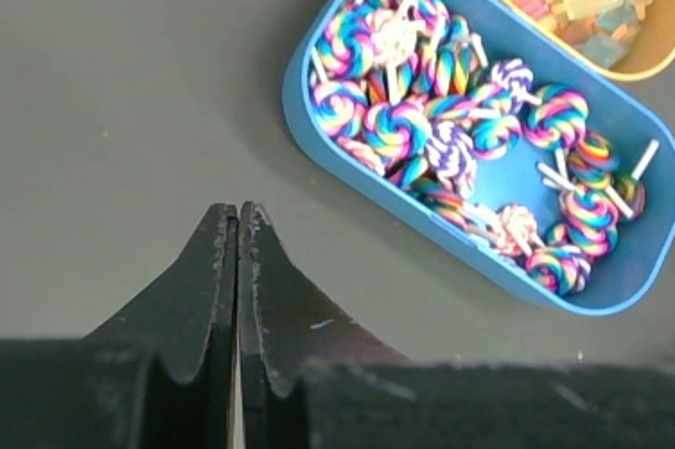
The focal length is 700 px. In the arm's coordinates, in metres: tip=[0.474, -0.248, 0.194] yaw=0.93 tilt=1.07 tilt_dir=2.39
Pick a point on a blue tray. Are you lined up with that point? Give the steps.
Blue tray: pixel (625, 273)
Going straight down, the gripper lands at: (171, 246)
Offset right in the image: about 0.209 m
Offset up in the image: about -0.013 m
Image right, in the arm's axes = (cos(yaw), sin(yaw)) = (cos(0.93), sin(0.93)) = (0.598, 0.802)
Image up, in the arm's axes = (-sin(yaw), cos(yaw)) = (-0.802, 0.598)
Move = offset right * image right + offset up * image up = 0.209 * (0.598, 0.802) + (-0.013) * (-0.802, 0.598) = (0.135, 0.160) m
New position = tip + move = (0.474, -0.248) + (0.135, 0.160) = (0.609, -0.088) m
Distance to move = sqrt(0.135^2 + 0.160^2) = 0.209 m
Lined up (within 0.02 m)? 0.209 >= 0.02, so no
